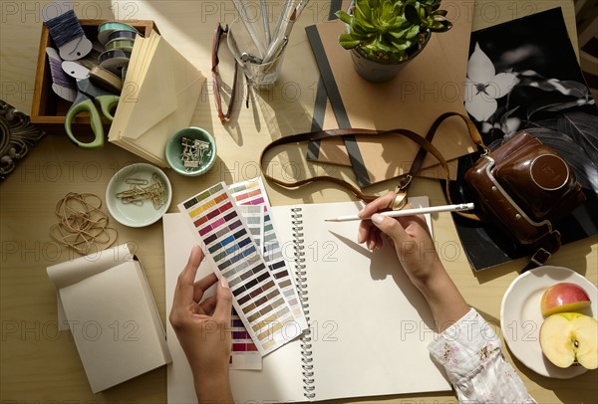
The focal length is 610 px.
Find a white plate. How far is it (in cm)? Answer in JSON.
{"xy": [532, 318], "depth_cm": 76.3}
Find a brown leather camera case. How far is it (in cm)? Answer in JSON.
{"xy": [524, 188], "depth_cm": 71.5}
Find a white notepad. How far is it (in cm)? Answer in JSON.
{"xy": [339, 317], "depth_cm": 76.3}
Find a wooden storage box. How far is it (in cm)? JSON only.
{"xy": [53, 102], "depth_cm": 76.0}
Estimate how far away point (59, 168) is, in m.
0.779
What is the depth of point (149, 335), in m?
0.735
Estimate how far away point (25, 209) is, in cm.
77.3
